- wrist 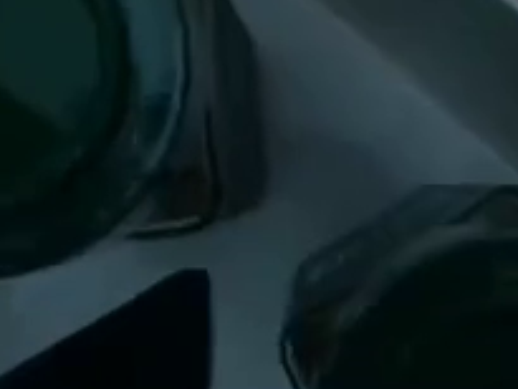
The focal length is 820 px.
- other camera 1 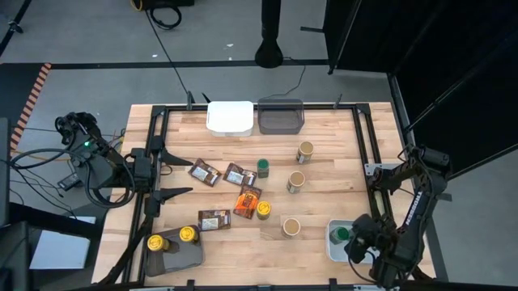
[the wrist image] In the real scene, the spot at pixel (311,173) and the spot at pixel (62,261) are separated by 11.1 cm, point to point.
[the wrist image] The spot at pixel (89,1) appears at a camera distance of 8.7 cm.
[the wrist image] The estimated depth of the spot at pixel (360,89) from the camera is 19.2 cm.
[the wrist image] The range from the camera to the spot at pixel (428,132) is 19.1 cm.
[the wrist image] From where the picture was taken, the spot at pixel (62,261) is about 8.9 cm away.
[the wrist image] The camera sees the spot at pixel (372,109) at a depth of 19.2 cm.
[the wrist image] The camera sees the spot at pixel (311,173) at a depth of 19.4 cm.
